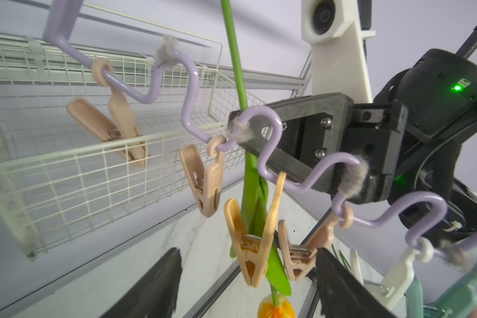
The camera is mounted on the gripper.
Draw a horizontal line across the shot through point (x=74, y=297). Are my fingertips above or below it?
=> Above.
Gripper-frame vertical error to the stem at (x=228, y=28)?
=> 10.2 centimetres up.
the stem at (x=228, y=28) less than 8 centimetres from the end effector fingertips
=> Nope.
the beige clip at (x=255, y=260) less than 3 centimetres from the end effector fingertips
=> Yep.
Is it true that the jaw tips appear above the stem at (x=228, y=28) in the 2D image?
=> Nope.
